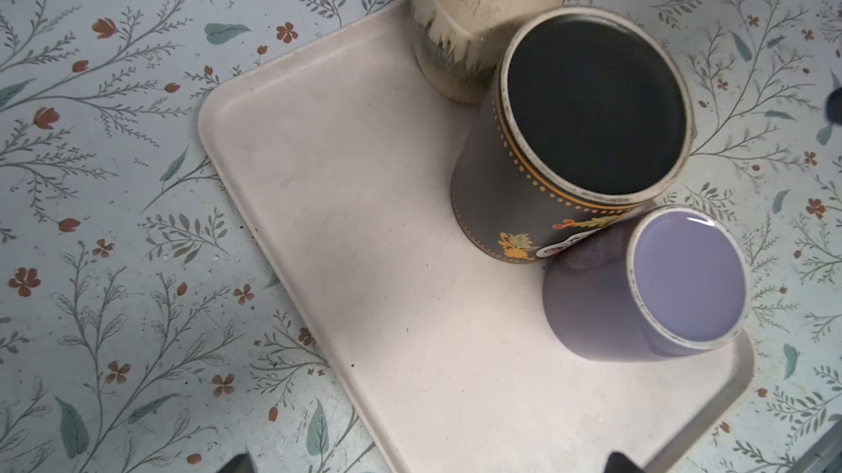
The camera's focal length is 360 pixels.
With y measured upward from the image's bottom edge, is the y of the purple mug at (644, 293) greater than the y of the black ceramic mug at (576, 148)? no
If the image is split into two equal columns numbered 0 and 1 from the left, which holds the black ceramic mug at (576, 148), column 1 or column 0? column 1
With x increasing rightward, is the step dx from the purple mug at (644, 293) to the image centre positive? no
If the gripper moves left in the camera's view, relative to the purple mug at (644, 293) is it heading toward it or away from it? away from it
